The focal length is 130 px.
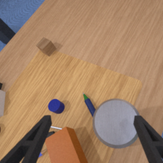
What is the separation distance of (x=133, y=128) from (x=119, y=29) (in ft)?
1.10

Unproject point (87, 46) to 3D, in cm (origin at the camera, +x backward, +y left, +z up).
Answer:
(-41.1, -1.9, 11.3)

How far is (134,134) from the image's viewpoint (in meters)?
0.16

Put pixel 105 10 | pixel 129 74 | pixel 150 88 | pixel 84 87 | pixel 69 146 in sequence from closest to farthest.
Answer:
pixel 69 146 < pixel 150 88 < pixel 129 74 < pixel 84 87 < pixel 105 10

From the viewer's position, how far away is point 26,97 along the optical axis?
1.287 ft

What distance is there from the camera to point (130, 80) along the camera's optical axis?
316mm

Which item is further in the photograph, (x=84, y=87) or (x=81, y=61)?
(x=81, y=61)

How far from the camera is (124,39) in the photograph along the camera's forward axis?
0.38 m

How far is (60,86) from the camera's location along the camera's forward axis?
0.37 meters

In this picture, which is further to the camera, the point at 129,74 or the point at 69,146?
the point at 129,74

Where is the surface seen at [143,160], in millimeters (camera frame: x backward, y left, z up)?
(-239, -119, -152)

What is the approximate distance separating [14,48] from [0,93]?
0.648 ft

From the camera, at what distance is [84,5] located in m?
0.51

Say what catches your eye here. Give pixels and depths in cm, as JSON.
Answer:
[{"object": "cylinder", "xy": [56, 106], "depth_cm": 31.8}, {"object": "can", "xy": [115, 123], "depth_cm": 16.9}, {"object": "marker", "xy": [89, 105], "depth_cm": 30.6}, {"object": "cube", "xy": [46, 46], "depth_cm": 41.2}]

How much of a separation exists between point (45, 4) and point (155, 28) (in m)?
0.48

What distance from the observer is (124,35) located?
0.39 m

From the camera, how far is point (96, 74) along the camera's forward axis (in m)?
0.35

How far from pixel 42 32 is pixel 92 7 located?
0.699 ft
